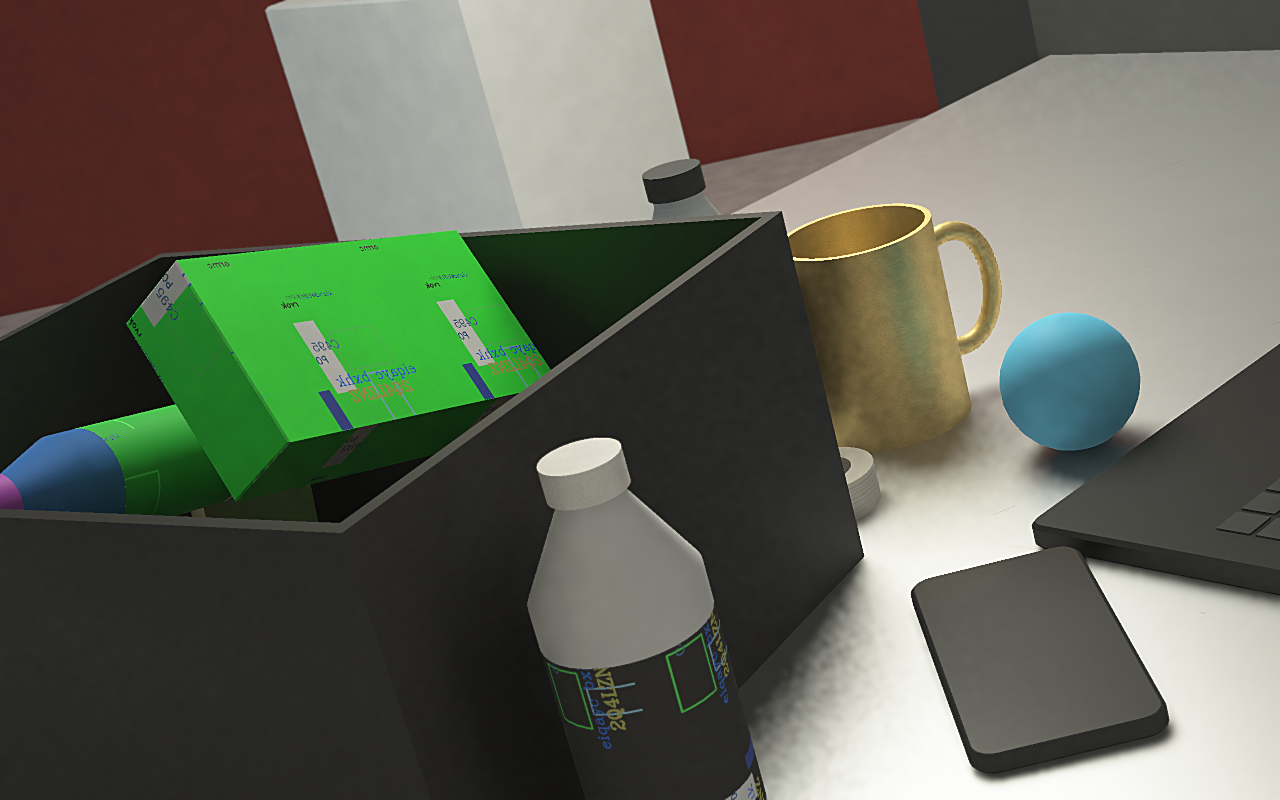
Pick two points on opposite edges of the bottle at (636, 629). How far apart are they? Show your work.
True span ≈ 6.2 cm
Edge pixels: (542, 656), (715, 608)
Apparent span = √((715 - 542)² + (656 - 608)²) = 180 px
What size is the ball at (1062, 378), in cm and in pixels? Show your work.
True span ≈ 6.5 cm
Edge pixels: (1003, 359), (1135, 403)
Apparent span = √((1135 - 1003)² + (403 - 359)²) = 139 px
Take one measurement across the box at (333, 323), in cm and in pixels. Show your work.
True span ≈ 10.1 cm
Edge pixels: (314, 245), (368, 469)
Apparent span = √((368 - 314)² + (469 - 245)²) = 230 px
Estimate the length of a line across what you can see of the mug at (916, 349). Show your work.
True span ≈ 12.8 cm
Edge pixels: (882, 205), (937, 435)
Apparent span = √((937 - 882)² + (435 - 205)²) = 236 px
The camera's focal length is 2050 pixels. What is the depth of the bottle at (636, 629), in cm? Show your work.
Distance = focal length × true span / apparent span = 2050 × 6.2 / 180 = 70.6 cm
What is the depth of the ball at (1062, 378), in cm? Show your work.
Distance = focal length × true span / apparent span = 2050 × 6.5 / 139 = 95.9 cm
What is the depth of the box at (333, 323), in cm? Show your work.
Distance = focal length × true span / apparent span = 2050 × 10.1 / 230 = 90.0 cm
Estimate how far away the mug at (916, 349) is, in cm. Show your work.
Distance = focal length × true span / apparent span = 2050 × 12.8 / 236 = 111.2 cm
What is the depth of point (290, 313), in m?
0.859
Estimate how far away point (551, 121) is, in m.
2.592
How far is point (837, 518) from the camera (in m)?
0.928
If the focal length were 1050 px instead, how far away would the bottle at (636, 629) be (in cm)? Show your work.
Distance = focal length × true span / apparent span = 1050 × 6.2 / 180 = 36.2 cm
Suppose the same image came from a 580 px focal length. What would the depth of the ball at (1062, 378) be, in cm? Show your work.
Distance = focal length × true span / apparent span = 580 × 6.5 / 139 = 27.1 cm
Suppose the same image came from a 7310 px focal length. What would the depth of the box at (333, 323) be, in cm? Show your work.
Distance = focal length × true span / apparent span = 7310 × 10.1 / 230 = 321.0 cm
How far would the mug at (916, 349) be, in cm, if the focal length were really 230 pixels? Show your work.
Distance = focal length × true span / apparent span = 230 × 12.8 / 236 = 12.5 cm
